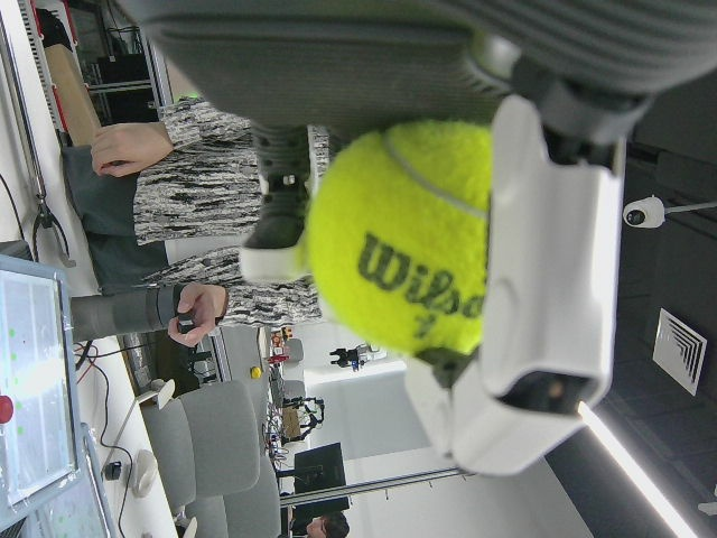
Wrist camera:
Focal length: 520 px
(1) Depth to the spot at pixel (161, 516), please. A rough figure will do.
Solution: 1.10 m
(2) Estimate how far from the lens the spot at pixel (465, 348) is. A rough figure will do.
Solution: 0.10 m
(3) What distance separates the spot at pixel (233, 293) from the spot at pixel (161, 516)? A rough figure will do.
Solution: 0.52 m
